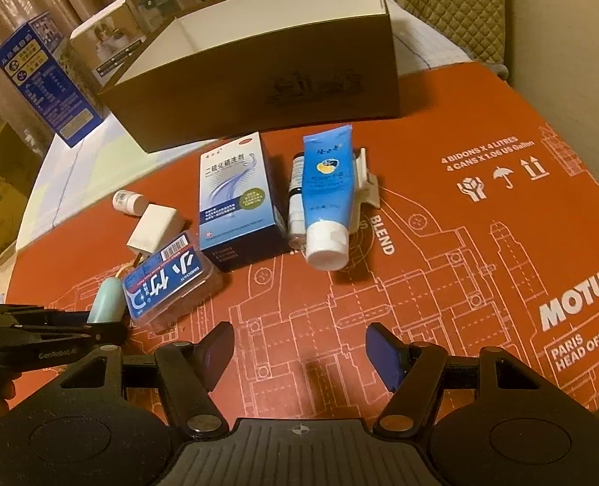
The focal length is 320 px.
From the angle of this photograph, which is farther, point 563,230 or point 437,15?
point 437,15

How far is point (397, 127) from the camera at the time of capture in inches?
12.32

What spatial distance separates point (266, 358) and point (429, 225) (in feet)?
0.535

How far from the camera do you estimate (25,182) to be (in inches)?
36.82

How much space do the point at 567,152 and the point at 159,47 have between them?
566mm

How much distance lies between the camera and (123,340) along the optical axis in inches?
10.18

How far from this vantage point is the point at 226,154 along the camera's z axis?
0.986 feet

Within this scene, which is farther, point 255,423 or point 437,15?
point 437,15

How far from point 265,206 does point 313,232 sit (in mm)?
56

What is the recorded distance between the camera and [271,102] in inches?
12.75

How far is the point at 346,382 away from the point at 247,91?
28.8 cm

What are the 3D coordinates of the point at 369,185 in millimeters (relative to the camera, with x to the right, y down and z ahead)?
(60, -48, 271)

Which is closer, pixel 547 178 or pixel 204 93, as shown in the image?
pixel 547 178

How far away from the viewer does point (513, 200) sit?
0.235 m

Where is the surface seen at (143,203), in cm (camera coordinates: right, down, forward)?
(-18.0, -4.7, 34.8)

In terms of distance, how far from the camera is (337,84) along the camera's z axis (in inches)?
11.54

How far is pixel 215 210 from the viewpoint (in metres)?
0.266
